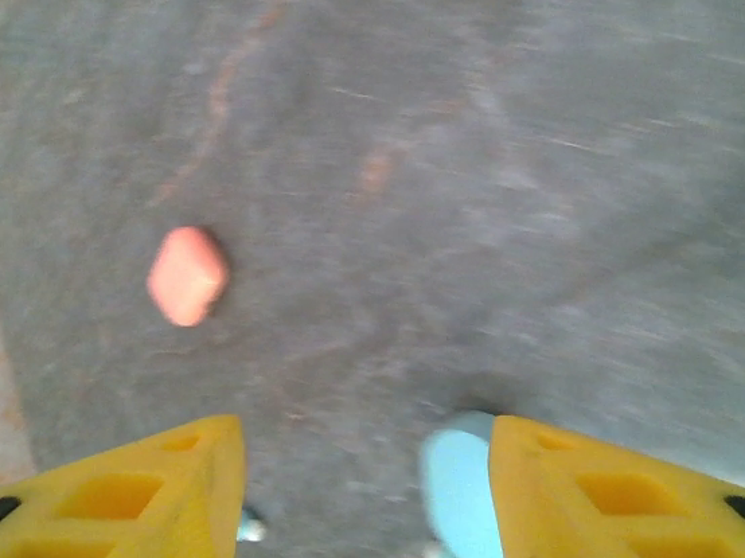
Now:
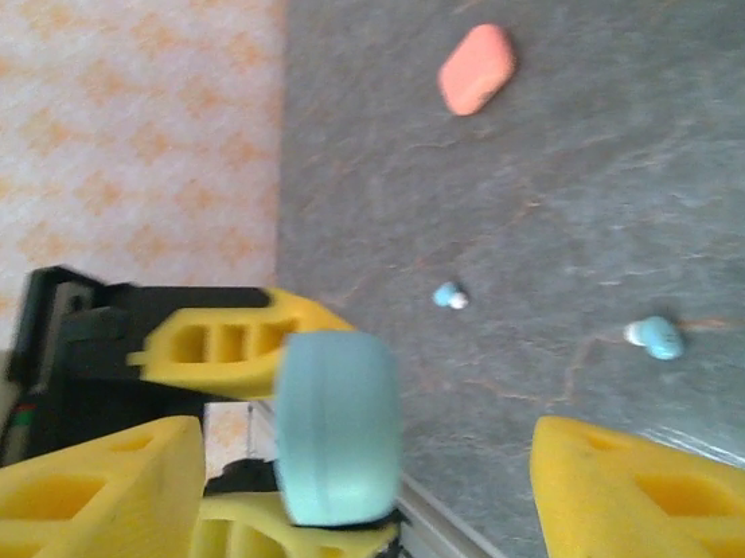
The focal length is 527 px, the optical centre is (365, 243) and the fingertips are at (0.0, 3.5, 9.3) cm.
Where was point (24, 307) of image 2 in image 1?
out of view
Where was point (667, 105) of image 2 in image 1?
[385, 310]
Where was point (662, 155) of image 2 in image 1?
[399, 362]
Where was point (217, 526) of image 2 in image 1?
out of view
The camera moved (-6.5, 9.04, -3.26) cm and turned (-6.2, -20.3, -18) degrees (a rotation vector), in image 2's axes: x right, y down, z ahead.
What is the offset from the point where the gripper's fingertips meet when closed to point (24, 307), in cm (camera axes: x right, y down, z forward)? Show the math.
In image 1: out of view, so can't triangulate
Depth by eye ≈ 15.1 cm
Right of the camera = (x - centre x) * depth / focal length = (24 - 365) * 15.1 / 527 = -9.8 cm
Down from the camera = (y - centre y) * depth / focal length = (307 - 243) * 15.1 / 527 = 1.8 cm
From the fingertips = (right, down, depth) - fingertips = (-9.8, 1.8, 15.1) - (0.0, 3.5, 9.3) = (-9.8, -1.7, 5.8) cm
Between the fingers? no
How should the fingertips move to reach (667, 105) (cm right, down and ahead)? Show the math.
In image 1: (385, 310)
Lens distortion: small
Without the rotation = (385, 310) rotated by (6.2, 20.3, 18) degrees = (564, 289)
Shift in y = 289 - 105 = 184 px
Pixels from centre = 289 - 243 = 46 px
Depth = (focal length * move down - pixels from centre * move ahead) / shift = (527 * 9.04 - 46 * (-3.26)) / 184 = (4764.08 - (-149.96)) / 184 = 4914.04 / 184 = 26.7 cm
Right of the camera ≈ 15.5 cm
Down from the camera ≈ -7.0 cm
From the fingertips = (right, down, depth) - fingertips = (15.5, -7.0, 26.7) - (0.0, 3.5, 9.3) = (15.5, -10.5, 17.4) cm
Between the fingers? no
